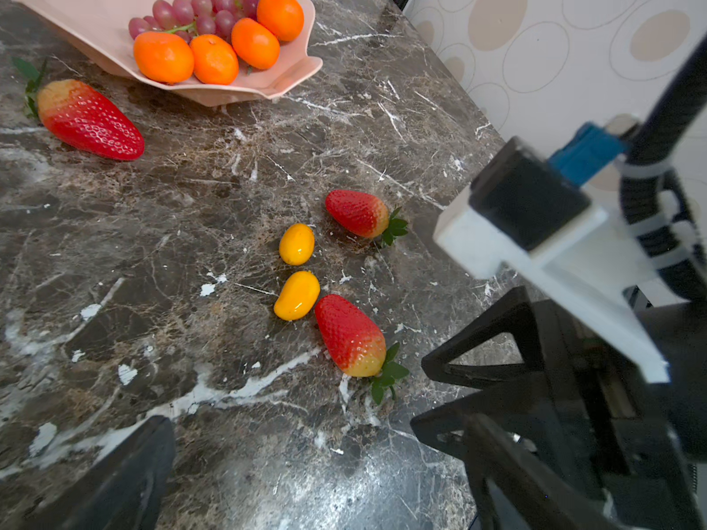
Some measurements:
To put the fruit bowl at <91, 23> at the image centre by sliding the object itself, should it move right or left?
right
If a crop box centered on the strawberry at <359, 210> were slid until it was centered on the tangerine at <162, 50>, would it slide left or right?
left
Is the pixel column number of the fruit bowl at <91, 23> lower than that of the image's centre column?
yes
If this photo were rotated 180 degrees, would the tangerine at <162, 50> end up to the left or right of the strawberry at <359, 210>?
right
